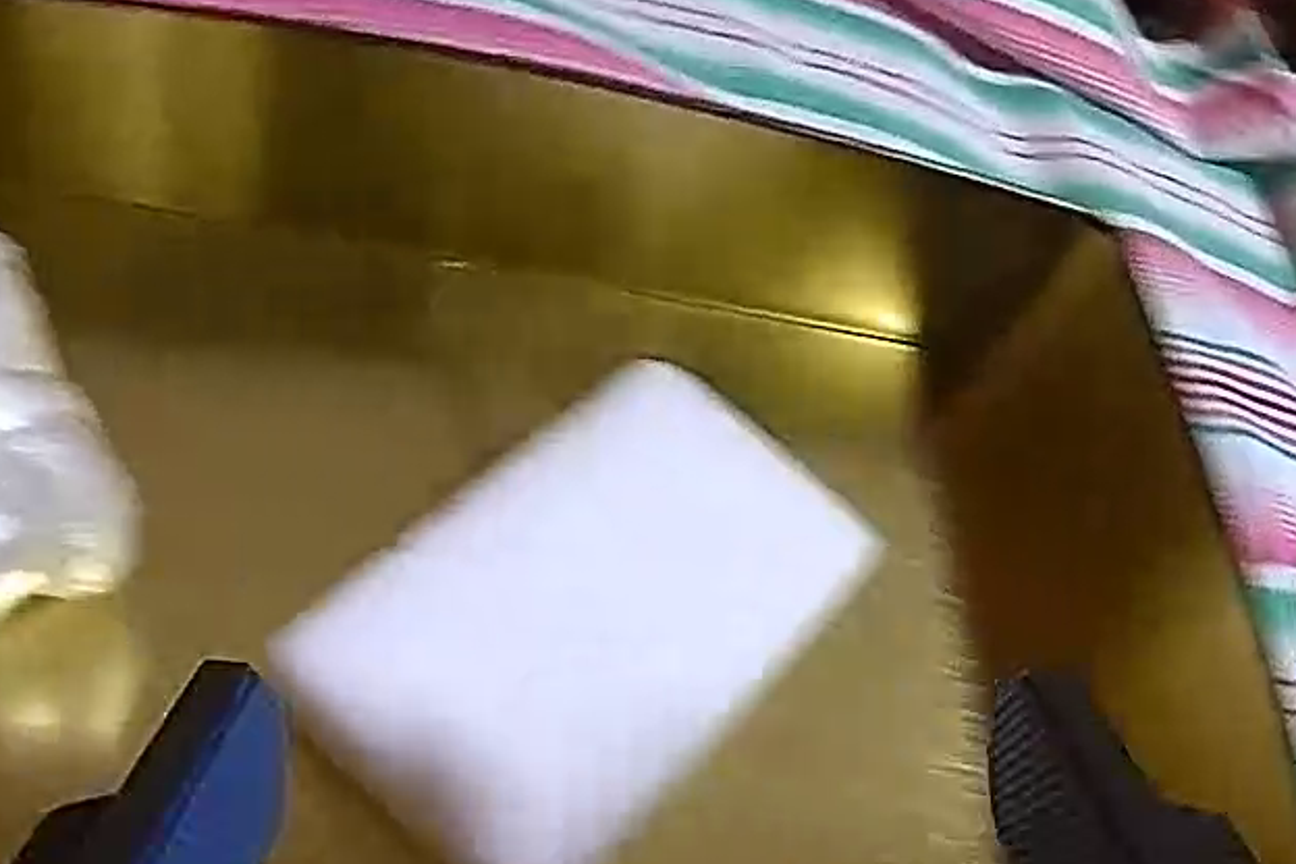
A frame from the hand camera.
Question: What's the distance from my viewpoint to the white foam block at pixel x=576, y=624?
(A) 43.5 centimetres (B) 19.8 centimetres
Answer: B

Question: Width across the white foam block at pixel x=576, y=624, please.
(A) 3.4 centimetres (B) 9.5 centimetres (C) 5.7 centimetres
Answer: C

